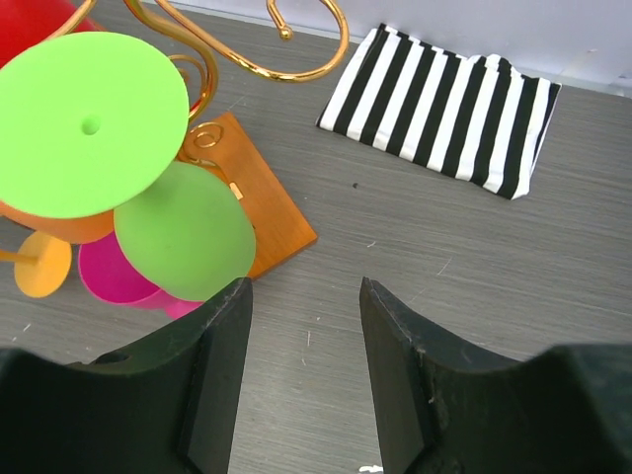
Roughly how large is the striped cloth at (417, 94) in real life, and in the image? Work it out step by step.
Actual size ≈ 28.4 cm
Opposite edges: (346, 68), (541, 141)
Apparent size = √((541 − 346)² + (141 − 68)²) = 208 px
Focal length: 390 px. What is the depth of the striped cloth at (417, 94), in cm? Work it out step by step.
Depth = focal length × actual size / apparent size = 390 × 28.4 / 208 = 53.2 cm
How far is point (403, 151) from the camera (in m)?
0.51
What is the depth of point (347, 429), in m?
0.41
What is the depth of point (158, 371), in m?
0.06
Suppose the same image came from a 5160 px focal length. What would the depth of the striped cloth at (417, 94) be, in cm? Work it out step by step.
Depth = focal length × actual size / apparent size = 5160 × 28.4 / 208 = 704.5 cm
